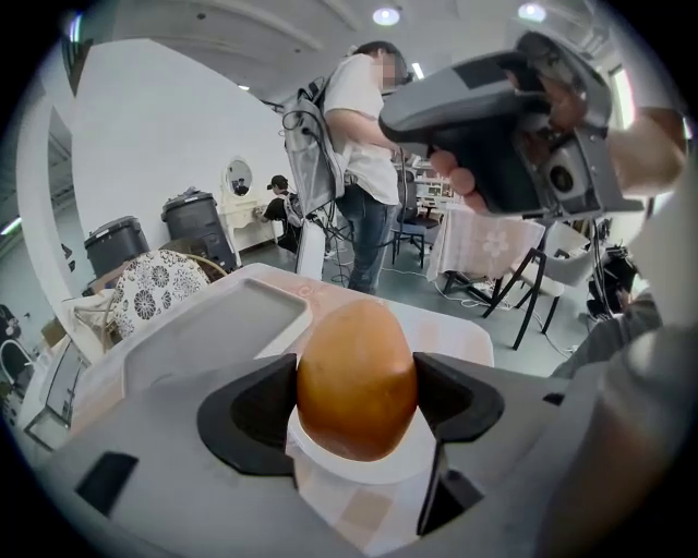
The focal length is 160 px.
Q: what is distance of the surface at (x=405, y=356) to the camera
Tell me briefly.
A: Roughly 0.085 m from the viewpoint.
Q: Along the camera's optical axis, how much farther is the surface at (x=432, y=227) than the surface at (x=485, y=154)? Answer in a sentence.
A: The surface at (x=432, y=227) is farther by 1.917 m.
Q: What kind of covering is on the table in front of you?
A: The table is covered with a pale checked tablecloth.
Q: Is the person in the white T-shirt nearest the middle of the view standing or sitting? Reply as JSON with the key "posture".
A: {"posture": "standing"}
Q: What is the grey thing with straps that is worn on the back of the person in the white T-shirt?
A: It is a grey backpack.
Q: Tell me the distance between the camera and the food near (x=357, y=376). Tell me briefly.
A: Close to 0.073 m.
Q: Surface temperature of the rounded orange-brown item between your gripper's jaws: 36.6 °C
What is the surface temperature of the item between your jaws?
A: 36.6 °C
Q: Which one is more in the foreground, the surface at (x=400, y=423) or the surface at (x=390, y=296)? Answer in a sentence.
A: The surface at (x=400, y=423) is the nearer one.
